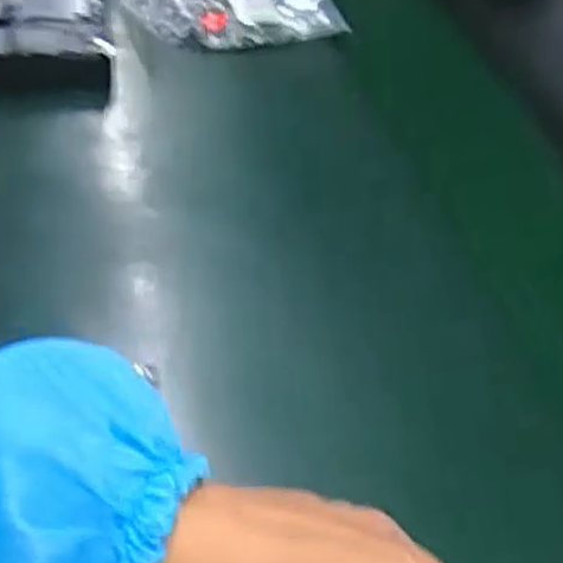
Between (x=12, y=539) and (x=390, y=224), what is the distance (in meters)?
0.446

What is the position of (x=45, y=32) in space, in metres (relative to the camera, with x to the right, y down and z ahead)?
(-0.184, -0.194, 0.619)

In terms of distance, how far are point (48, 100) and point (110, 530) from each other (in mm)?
430

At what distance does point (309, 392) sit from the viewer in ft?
2.302

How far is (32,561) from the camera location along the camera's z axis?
0.230 meters

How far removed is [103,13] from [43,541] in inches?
20.09

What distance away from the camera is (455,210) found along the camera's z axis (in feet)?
2.005

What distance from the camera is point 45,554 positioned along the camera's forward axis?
23.1 cm

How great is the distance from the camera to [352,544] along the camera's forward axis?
0.267 metres

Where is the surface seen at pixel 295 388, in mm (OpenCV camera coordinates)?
(11, 91, 706)

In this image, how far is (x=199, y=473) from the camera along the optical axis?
273 millimetres

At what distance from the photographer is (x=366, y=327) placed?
0.671 m

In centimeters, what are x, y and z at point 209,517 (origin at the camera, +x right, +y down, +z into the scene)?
(-2.3, 7.3, 25.7)

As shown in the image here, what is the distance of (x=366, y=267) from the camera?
0.651 m

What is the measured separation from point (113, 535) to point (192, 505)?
0.028m

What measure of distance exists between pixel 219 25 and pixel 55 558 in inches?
22.09

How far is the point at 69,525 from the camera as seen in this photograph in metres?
0.239

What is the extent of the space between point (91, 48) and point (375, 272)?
278 millimetres
